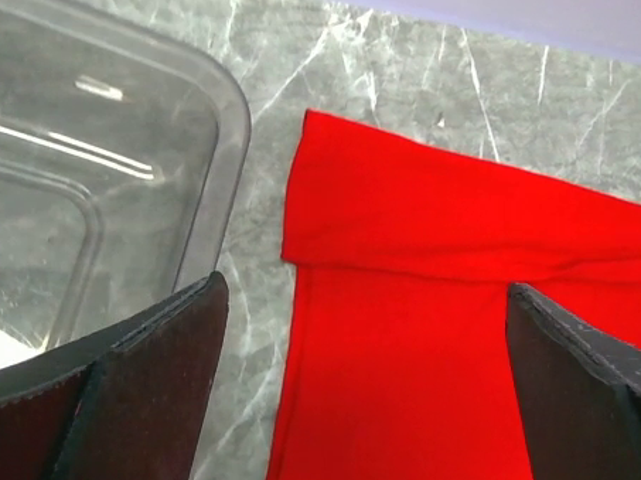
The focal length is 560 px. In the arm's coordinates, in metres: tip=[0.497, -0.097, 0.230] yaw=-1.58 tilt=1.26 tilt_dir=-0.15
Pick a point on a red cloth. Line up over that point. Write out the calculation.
Red cloth: pixel (399, 458)
Going straight down, the gripper lands at: (231, 362)
Error right in the picture: about 0.113 m
Error up in the picture: about -0.054 m
Picture right, in the arm's axes = (cos(yaw), sin(yaw)) = (cos(-1.58), sin(-1.58)) = (-0.009, -1.000)
Picture up, in the arm's axes = (-sin(yaw), cos(yaw)) = (1.000, -0.009)
Move = error right * picture right + error up * picture up = 0.113 * (-0.009, -1.000) + (-0.054) * (1.000, -0.009) = (-0.055, -0.113) m
Target = tip + move = (0.497, -0.097) + (-0.055, -0.113) = (0.442, -0.210) m
Length of the move = sqrt((-0.055)^2 + (-0.113)^2) = 0.126 m
Lined up before the move (within 0.02 m)? 0.126 >= 0.02, so no
